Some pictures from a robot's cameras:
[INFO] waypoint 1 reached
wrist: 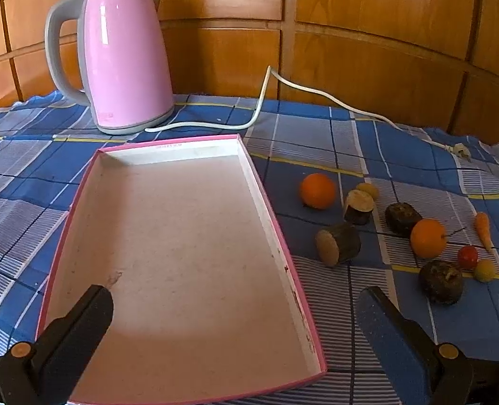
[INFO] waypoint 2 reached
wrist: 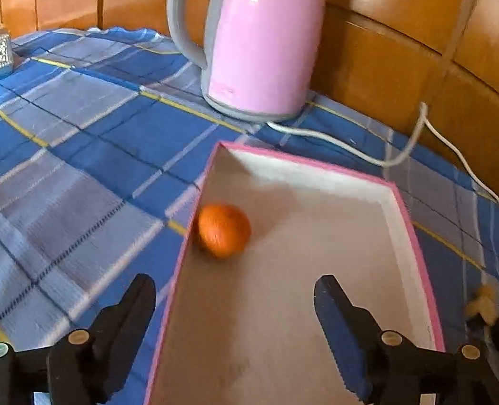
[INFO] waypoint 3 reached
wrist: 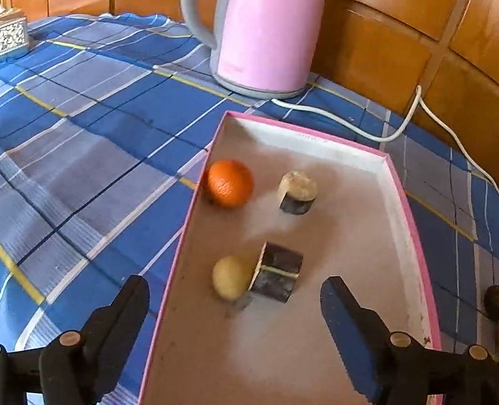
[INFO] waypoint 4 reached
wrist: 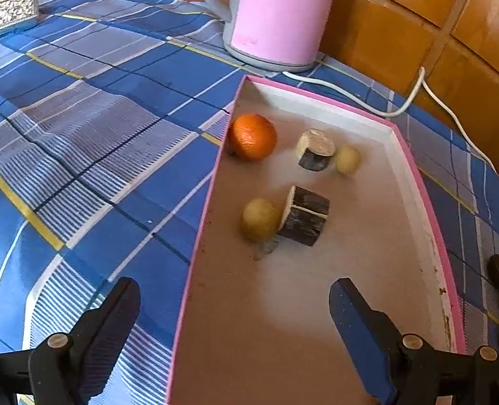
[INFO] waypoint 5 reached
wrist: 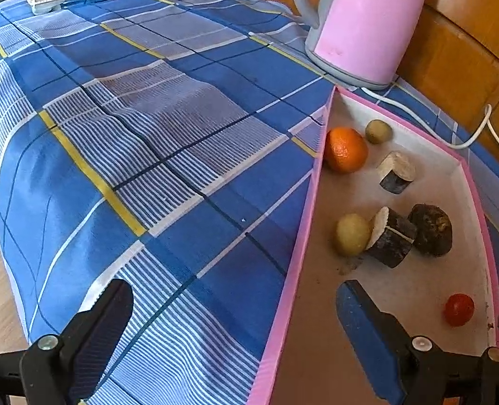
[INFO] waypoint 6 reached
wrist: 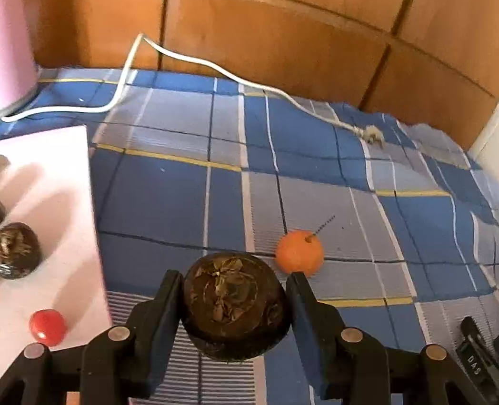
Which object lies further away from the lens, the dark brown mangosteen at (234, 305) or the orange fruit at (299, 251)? the orange fruit
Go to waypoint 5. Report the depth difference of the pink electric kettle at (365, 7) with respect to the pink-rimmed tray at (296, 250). ~128 mm
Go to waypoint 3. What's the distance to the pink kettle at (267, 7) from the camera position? ~292 mm
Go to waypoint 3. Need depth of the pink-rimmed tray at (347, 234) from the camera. ~248 mm
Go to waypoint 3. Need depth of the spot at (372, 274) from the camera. ~223 mm
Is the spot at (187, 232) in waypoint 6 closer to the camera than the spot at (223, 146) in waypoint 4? nope
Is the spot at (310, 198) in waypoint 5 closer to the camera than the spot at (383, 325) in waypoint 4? nope
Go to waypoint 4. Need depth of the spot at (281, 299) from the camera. ~174 mm
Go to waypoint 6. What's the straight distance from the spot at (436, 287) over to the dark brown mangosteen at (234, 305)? ~290 mm
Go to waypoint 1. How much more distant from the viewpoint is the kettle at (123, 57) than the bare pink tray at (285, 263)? ~143 mm
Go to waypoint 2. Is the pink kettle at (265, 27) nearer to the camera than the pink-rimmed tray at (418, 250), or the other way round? the pink-rimmed tray
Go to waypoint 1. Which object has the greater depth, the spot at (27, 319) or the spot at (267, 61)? the spot at (267, 61)
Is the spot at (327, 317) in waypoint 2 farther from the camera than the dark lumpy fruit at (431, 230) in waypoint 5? nope
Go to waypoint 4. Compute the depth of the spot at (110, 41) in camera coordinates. ~361 mm
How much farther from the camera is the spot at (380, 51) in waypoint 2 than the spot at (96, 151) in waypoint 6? 119 mm
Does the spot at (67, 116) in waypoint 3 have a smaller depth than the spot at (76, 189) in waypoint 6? nope
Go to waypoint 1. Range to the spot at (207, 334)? ~194 mm
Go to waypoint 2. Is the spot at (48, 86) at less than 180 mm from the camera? nope
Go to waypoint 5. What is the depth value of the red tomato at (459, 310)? ~162 mm
